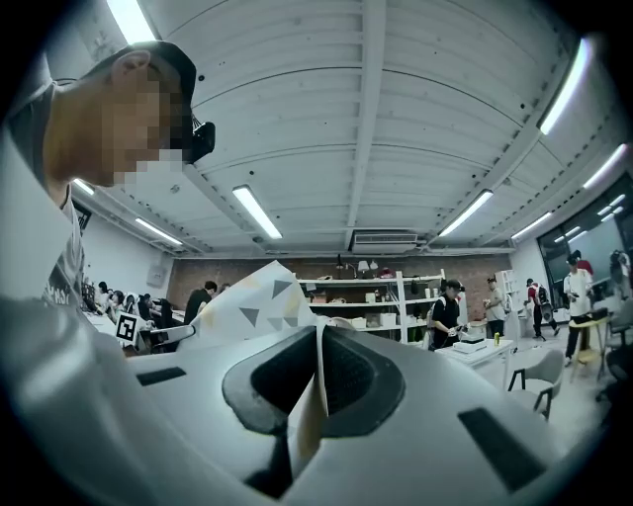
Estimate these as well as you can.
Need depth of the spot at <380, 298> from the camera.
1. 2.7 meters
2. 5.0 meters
1. 2.7 meters

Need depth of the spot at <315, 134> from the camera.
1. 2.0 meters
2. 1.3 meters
2. 1.3 meters

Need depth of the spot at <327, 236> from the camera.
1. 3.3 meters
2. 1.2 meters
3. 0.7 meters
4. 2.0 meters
1. 3.3 meters

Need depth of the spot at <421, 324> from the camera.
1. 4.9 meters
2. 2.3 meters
2. 2.3 meters

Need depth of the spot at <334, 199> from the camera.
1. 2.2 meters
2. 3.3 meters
1. 2.2 meters

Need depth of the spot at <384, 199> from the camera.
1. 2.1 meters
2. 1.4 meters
1. 2.1 meters

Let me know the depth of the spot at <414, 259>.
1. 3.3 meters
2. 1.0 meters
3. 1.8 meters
1. 3.3 meters

